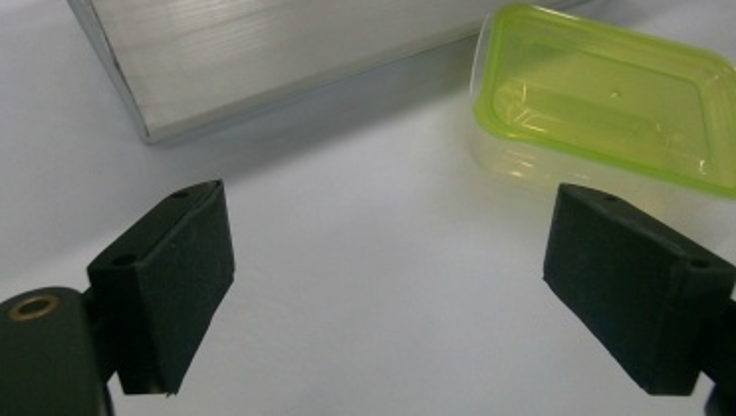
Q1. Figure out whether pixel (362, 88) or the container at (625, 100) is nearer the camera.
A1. container at (625, 100)

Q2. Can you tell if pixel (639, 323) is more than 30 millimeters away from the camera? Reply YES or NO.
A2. YES.

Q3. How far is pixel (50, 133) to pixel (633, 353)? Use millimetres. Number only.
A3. 286

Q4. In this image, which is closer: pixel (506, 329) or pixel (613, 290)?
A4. pixel (613, 290)

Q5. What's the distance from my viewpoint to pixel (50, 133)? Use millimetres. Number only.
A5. 238

